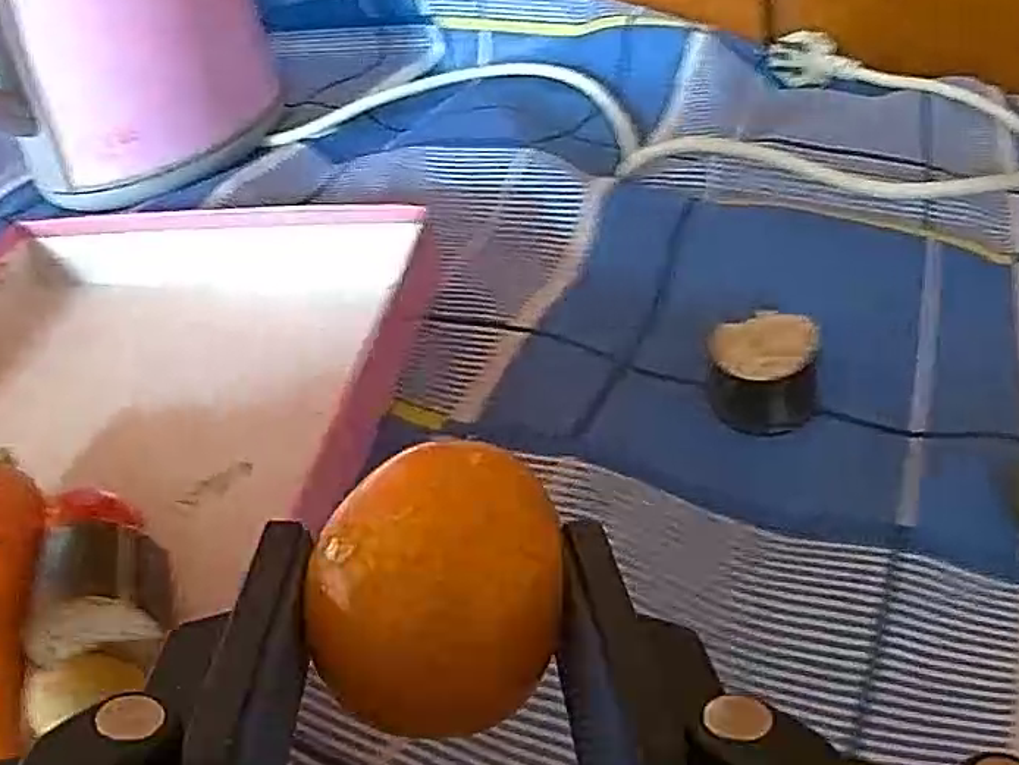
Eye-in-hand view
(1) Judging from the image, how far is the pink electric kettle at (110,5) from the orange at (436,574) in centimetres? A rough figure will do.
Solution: 37 cm
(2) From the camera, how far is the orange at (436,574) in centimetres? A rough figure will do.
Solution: 10 cm
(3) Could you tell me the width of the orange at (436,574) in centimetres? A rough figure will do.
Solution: 3 cm
